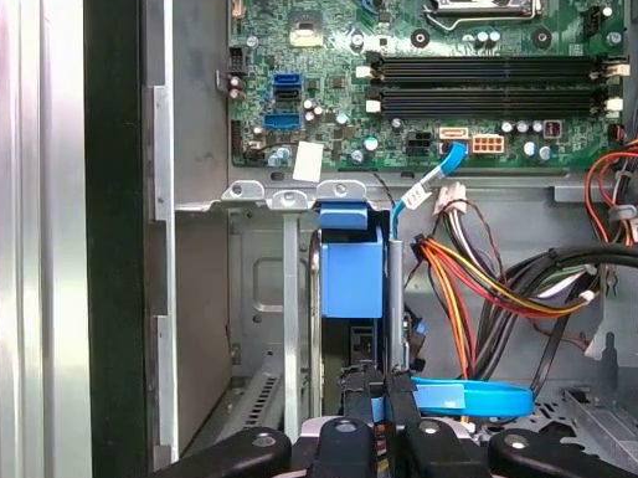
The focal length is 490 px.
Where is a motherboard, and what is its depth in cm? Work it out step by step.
Pixel: (404, 30)
Edge pixels: (230, 35), (624, 35)
Apparent span = 624 − 230 = 394 px
True span ≈ 24.6 cm
Distance = focal length × true span ÷ apparent span = 490 × 24.6 ÷ 394 = 30.6 cm
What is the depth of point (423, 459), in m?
0.098
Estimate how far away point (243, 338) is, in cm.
33.0
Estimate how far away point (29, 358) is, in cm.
34.1
